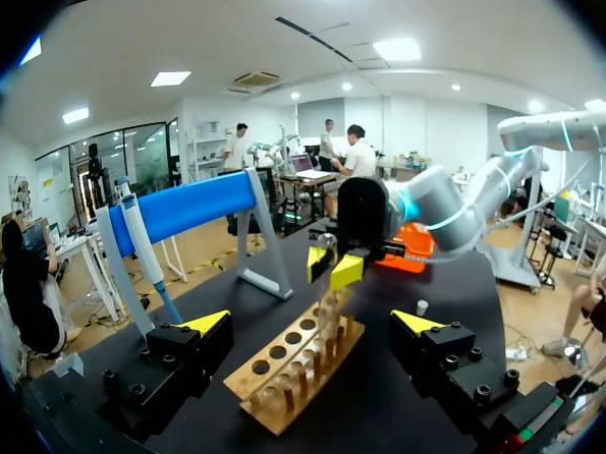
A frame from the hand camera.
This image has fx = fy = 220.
1. How far away does the spot at (323, 372) sit from the point where this was shot in meters?
0.26
2. How far away does the spot at (225, 303) sit from the point where this was shot in meters?
0.43
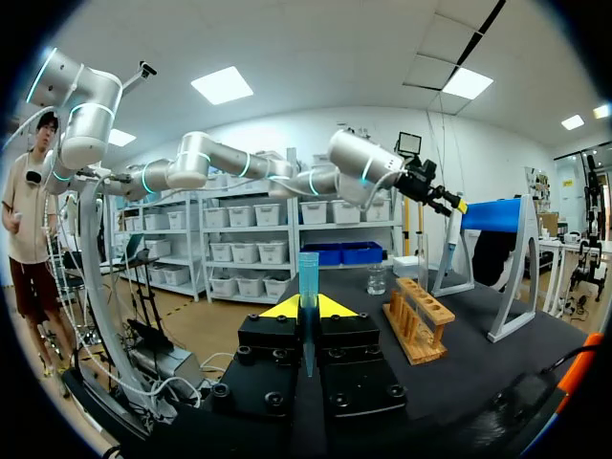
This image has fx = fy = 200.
3. How far away does the spot at (287, 251) sit from the point where this was shot in meters?
2.28
4. How far away does the spot at (278, 130) sit from the point where this was shot in meters?
2.67
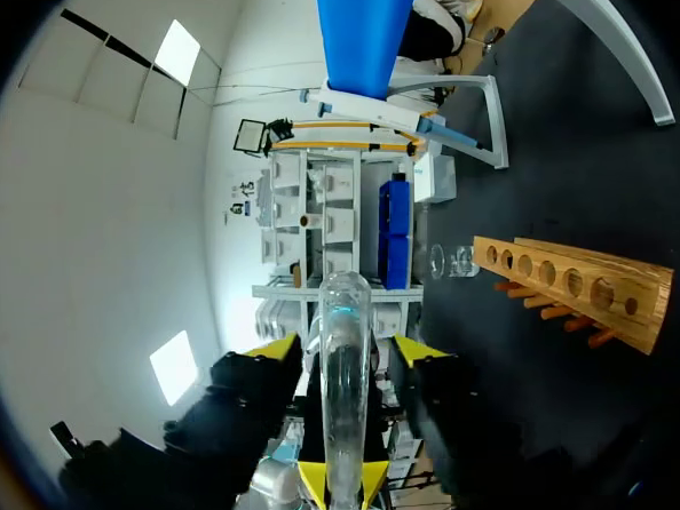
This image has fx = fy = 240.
5. How far away does the spot at (433, 56) sit from the point where this was shot in meters?
1.01
6. How far away does the spot at (395, 230) sit from the point where this was shot in meters?
1.77
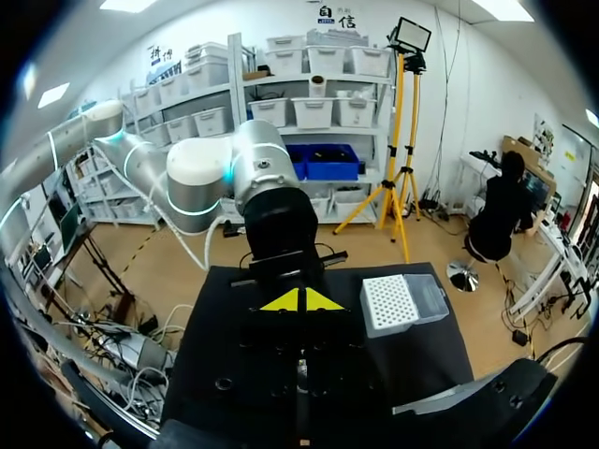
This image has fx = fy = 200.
7. How far away does the spot at (237, 173) sit from the point where this was shot in meters?
0.27
8. How far away does the spot at (225, 162) sit from the point where this was shot in meters?
0.28
